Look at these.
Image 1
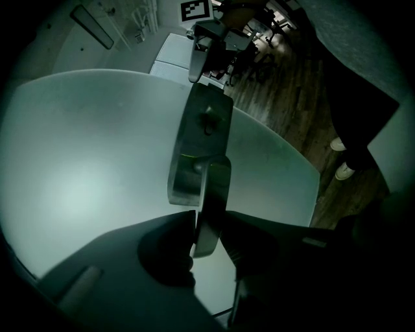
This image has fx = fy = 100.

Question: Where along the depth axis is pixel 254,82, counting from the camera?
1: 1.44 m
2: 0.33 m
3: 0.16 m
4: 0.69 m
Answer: 1

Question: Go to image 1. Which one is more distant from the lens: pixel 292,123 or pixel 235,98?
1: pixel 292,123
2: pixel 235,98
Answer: 2

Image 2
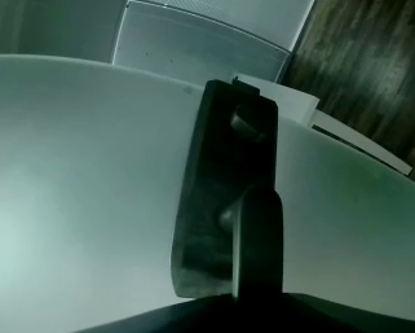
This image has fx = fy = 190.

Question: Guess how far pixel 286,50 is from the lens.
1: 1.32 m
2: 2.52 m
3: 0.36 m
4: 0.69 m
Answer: 2

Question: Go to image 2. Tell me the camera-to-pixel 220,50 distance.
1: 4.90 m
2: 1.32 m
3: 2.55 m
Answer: 3

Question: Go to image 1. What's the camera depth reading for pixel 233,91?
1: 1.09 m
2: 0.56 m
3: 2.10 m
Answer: 3

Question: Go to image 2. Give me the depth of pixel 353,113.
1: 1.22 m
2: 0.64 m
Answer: 1

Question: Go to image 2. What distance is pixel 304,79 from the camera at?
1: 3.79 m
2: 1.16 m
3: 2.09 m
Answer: 3

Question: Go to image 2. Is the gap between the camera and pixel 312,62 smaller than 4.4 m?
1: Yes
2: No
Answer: 1

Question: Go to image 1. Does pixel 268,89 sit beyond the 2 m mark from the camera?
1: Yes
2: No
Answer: 2

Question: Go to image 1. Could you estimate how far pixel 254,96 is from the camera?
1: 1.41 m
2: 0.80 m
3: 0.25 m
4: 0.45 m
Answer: 1

